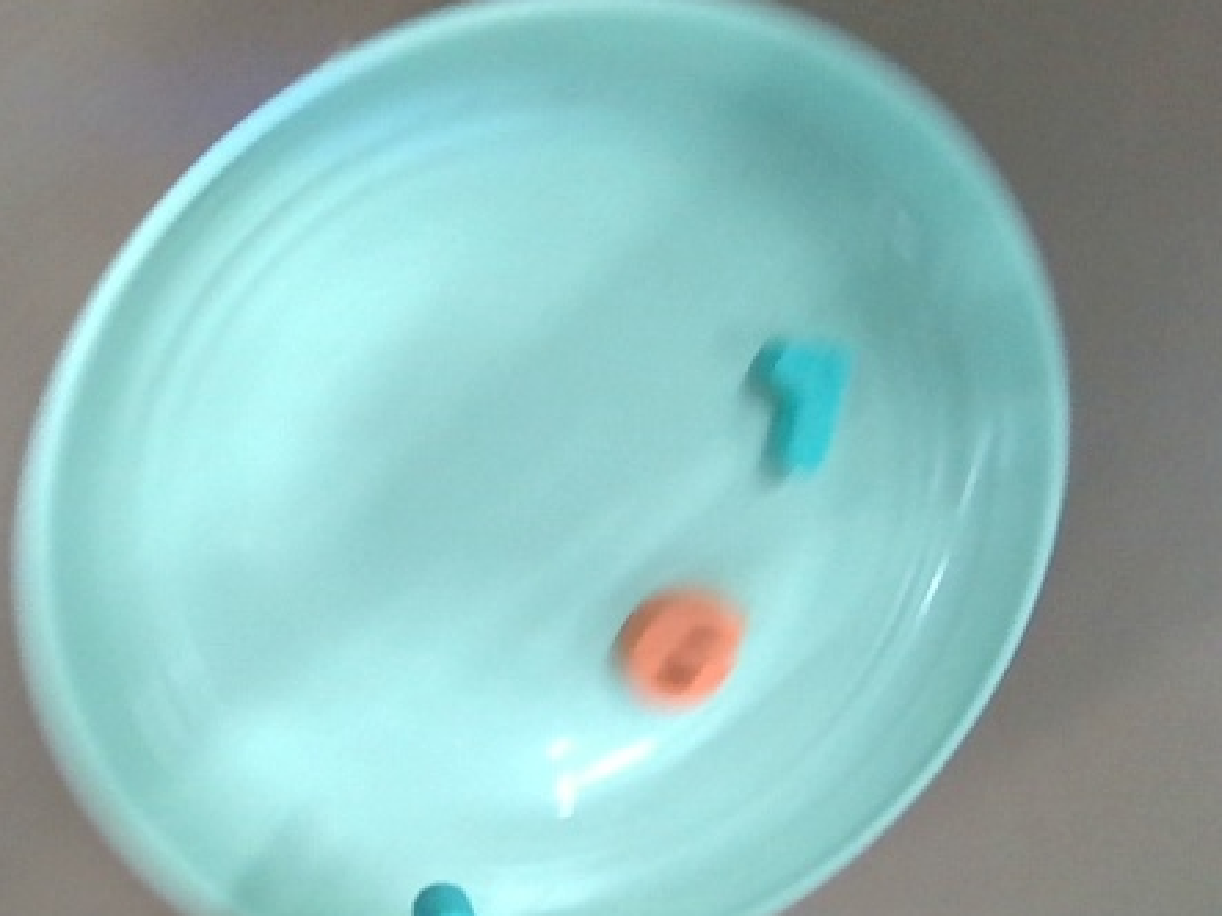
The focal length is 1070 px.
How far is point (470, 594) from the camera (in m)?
0.215
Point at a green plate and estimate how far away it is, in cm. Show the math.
Position in the image: (398, 368)
Edges: (37, 423), (1051, 541)
Size in the image = √((1051 − 37)² + (541 − 423)²) = 1021 px
Actual size ≈ 18.6 cm
Distance from the camera = focal length × actual size ÷ size in the image = 1070 × 18.6 ÷ 1021 = 19.5 cm
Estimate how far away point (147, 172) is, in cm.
17.8
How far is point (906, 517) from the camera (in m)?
0.215
